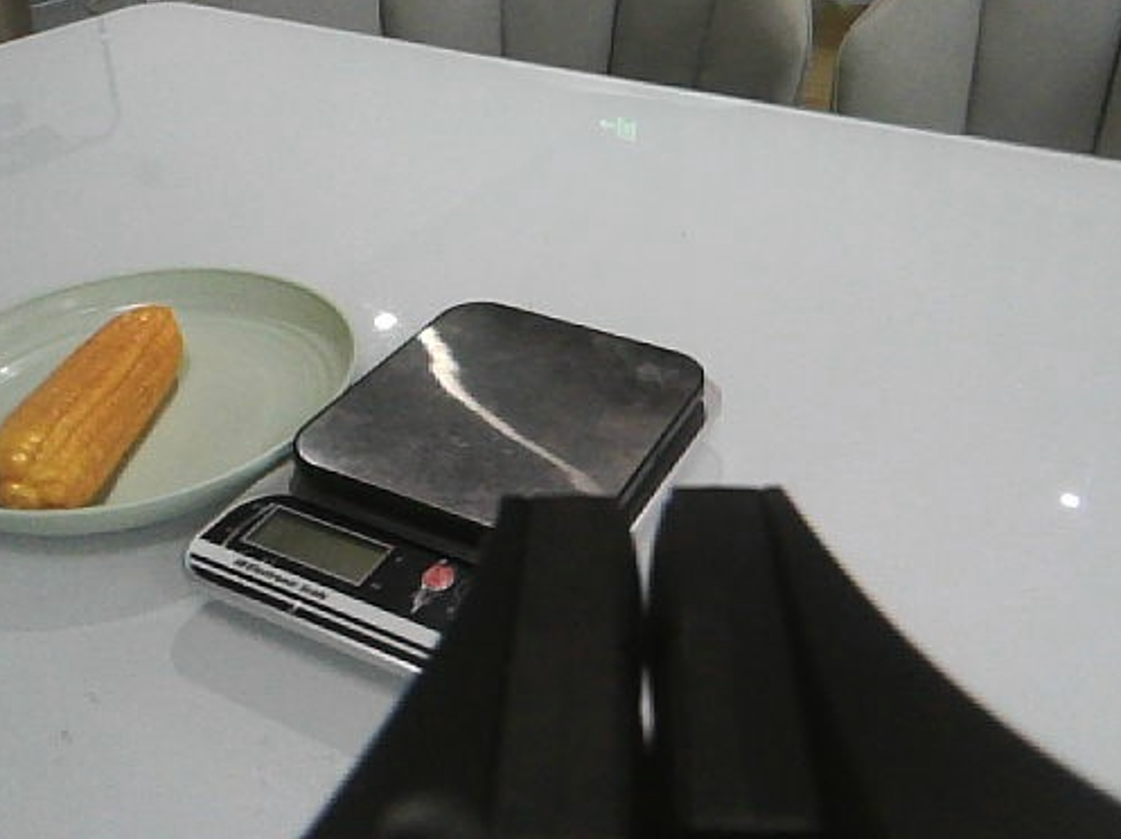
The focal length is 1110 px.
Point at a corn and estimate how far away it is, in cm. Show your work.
Pixel: (66, 438)
Opposite edges: (51, 375), (128, 451)
Apparent size = sqrt((128 - 51)^2 + (451 - 375)^2) = 108 px
True size ≈ 4.5 cm
Distance = focal length * true size / apparent size = 1110 * 4.5 / 108 = 46.2 cm
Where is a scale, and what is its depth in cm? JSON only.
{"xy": [506, 400], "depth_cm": 47.4}
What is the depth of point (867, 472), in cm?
50.0
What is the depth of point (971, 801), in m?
0.066
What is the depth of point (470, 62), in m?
1.016
